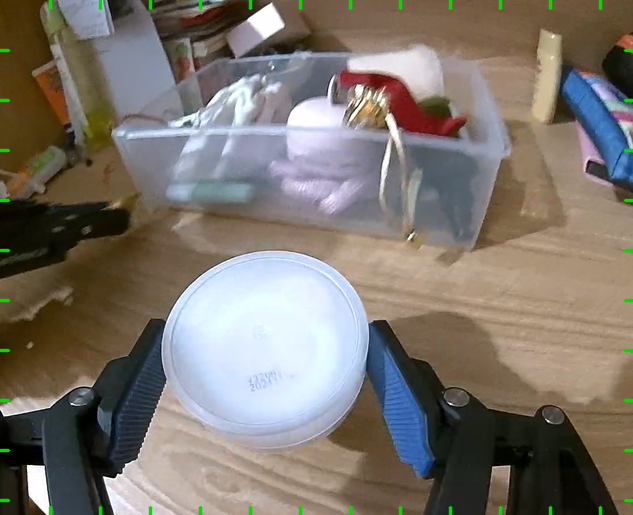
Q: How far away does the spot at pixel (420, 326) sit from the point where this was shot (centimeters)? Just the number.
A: 17.7
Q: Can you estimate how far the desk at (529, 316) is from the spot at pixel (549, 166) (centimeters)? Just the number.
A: 16.9
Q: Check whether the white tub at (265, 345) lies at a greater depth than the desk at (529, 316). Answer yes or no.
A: no
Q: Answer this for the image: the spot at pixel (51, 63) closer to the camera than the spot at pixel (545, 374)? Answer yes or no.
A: no
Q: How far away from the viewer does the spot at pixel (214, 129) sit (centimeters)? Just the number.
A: 19.5
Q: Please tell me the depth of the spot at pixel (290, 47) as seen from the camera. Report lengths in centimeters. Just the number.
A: 35.5
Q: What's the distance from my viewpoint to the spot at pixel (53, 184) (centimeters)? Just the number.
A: 33.9
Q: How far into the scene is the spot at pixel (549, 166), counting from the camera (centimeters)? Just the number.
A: 26.1
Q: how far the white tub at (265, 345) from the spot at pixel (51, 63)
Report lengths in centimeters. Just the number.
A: 51.9
